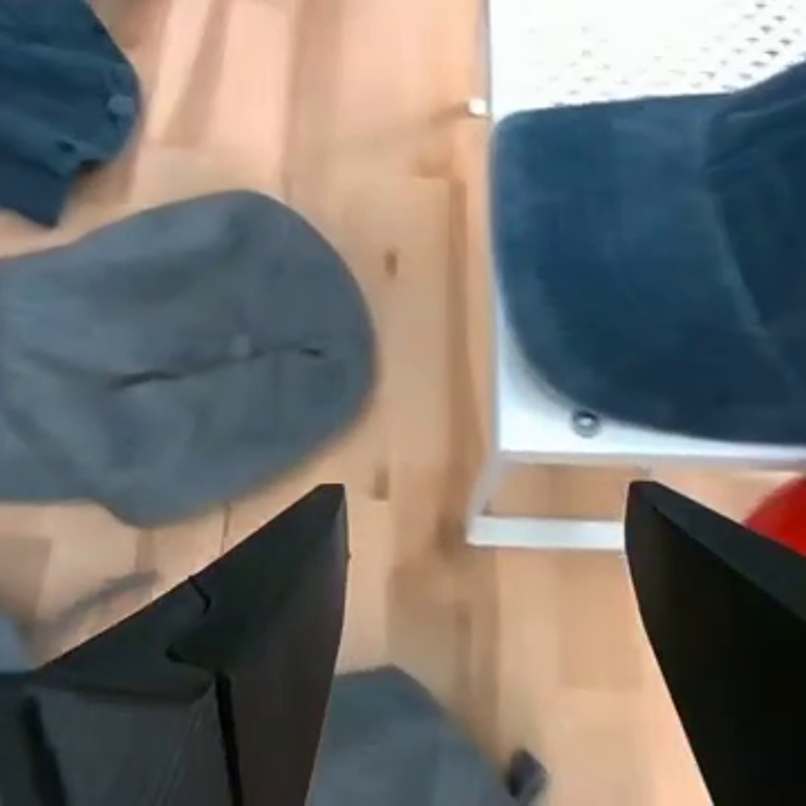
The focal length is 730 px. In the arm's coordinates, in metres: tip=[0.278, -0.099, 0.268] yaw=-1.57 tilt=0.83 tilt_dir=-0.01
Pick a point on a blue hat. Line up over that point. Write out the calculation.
Blue hat: pixel (775, 289)
Spot straight below the gripper: (445, 688)
Error right in the image ≈ 0.098 m
Error up in the image ≈ 0.101 m
Image right, in the arm's axes = (cos(yaw), sin(yaw)) = (cos(-1.57), sin(-1.57)) = (0.001, -1.000)
Image up, in the arm's axes = (-sin(yaw), cos(yaw)) = (1.000, 0.001)
Move = error right × image right + error up × image up = 0.098 × (0.001, -1.000) + 0.101 × (1.000, 0.001) = (0.101, -0.098) m
New position = tip + move = (0.278, -0.099) + (0.101, -0.098) = (0.379, -0.197) m
Length of the move = √(0.101² + (-0.098)²) = 0.141 m
Lined up before the move (within 0.02 m)? 0.141 ≥ 0.02, so no
